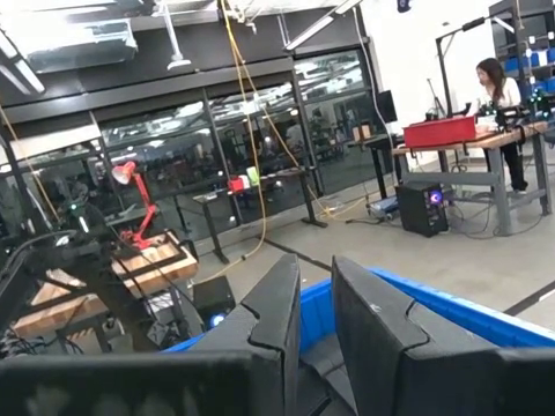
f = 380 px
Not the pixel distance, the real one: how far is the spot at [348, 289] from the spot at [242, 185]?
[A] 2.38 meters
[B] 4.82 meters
B
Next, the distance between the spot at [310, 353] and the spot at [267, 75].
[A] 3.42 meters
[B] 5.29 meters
B
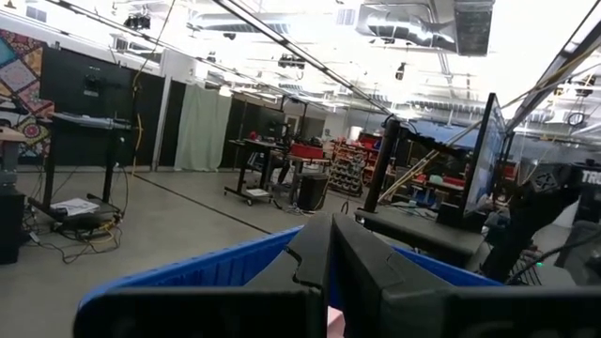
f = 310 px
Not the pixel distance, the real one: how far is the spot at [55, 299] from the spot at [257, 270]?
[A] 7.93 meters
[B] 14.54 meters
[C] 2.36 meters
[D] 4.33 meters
C
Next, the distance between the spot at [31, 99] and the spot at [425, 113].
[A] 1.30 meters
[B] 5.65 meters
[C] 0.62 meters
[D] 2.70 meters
B
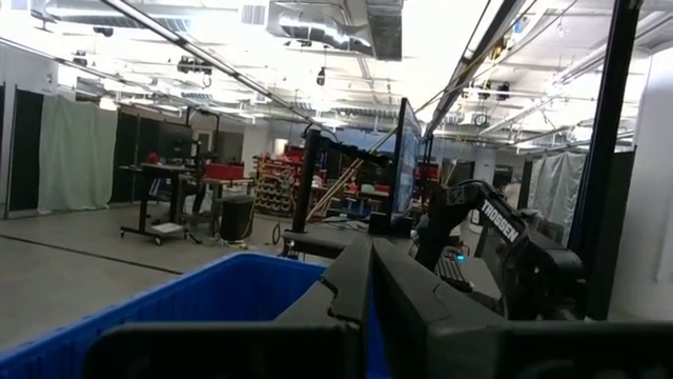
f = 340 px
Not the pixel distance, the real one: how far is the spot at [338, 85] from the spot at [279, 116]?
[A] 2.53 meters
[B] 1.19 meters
B
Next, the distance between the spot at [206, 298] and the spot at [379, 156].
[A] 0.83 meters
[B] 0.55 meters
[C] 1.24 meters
C
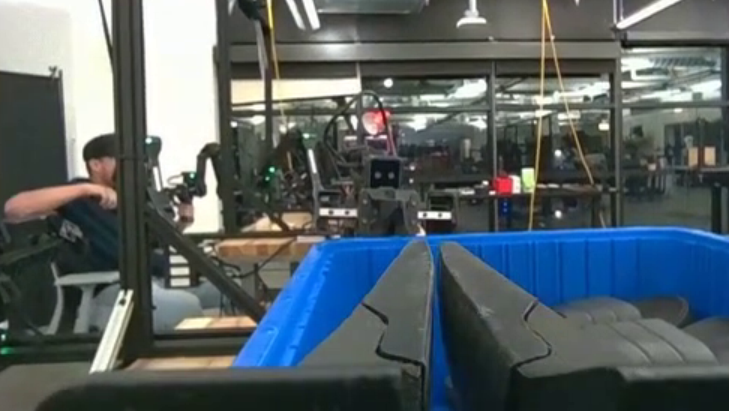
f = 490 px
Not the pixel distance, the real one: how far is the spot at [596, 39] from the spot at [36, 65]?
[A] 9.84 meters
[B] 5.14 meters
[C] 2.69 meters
B
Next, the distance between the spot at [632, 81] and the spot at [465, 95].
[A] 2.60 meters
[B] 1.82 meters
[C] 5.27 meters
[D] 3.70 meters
B
